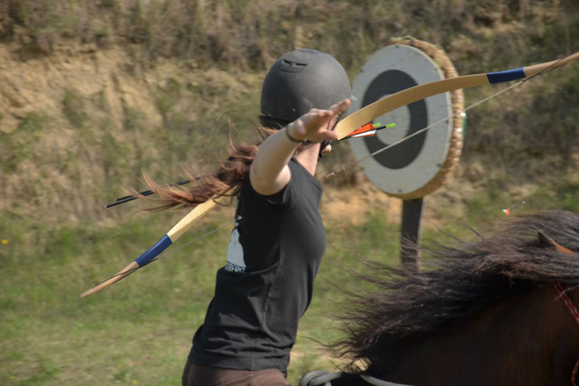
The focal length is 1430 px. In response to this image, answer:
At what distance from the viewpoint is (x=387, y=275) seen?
5.13 meters

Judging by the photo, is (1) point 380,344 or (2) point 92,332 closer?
(1) point 380,344

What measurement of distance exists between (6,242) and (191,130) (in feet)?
10.6

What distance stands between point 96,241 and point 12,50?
289 cm

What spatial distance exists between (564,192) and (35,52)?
669 cm

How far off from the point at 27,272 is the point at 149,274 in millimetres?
1287

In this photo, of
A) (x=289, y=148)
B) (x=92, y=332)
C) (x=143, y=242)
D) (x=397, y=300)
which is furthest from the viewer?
(x=143, y=242)

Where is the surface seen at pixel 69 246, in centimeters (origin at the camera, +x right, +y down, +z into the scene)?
(-243, 59, 1579)

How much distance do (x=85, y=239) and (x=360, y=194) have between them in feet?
11.7

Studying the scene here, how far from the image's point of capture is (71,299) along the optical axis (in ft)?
46.8

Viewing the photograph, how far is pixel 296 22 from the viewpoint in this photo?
747 inches

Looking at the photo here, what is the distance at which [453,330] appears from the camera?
14.9 feet

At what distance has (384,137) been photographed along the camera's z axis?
11.3 meters

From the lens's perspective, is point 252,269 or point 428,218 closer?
point 252,269

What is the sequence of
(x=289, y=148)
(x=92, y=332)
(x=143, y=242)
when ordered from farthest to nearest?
(x=143, y=242) → (x=92, y=332) → (x=289, y=148)

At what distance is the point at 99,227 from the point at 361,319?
11.7m

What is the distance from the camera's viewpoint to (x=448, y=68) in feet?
33.5

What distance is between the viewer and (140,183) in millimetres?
16984

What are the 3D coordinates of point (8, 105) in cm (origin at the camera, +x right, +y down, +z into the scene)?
(-332, -104, 1691)

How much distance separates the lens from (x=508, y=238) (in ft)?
15.0

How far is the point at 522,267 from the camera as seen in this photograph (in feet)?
14.0

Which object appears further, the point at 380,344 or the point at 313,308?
the point at 313,308

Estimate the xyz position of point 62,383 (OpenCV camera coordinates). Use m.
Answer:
(-1.66, 1.40, 10.50)
